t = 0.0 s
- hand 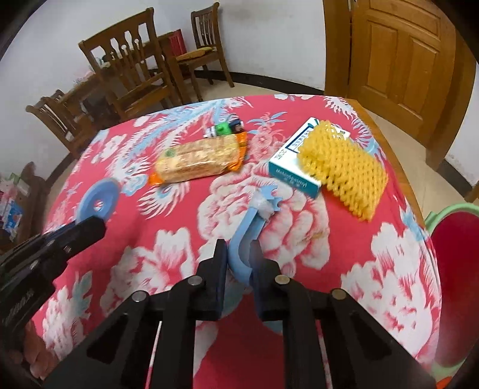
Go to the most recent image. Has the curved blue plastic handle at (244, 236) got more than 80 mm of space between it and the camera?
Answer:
Yep.
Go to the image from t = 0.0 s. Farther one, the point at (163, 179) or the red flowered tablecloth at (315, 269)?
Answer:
The point at (163, 179).
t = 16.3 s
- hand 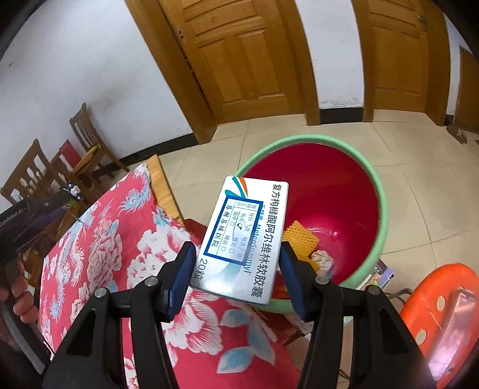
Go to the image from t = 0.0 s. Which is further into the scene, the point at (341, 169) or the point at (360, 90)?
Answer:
The point at (360, 90).
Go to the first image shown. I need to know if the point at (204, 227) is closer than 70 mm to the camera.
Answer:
Nope.
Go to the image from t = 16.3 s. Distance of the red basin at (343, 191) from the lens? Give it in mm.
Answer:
287 mm.
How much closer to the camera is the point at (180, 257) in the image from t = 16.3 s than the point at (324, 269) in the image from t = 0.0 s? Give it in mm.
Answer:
23 mm.
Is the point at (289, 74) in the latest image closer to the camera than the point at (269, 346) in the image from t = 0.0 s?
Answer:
Nope.
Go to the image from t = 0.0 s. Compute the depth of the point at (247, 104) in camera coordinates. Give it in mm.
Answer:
259 mm.
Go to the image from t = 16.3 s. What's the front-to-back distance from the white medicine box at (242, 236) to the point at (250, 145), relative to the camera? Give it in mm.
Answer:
1151 mm.
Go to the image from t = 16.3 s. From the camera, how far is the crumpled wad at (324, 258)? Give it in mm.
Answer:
340 mm.
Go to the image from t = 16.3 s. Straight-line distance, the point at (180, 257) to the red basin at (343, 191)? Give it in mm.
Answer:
296 mm.
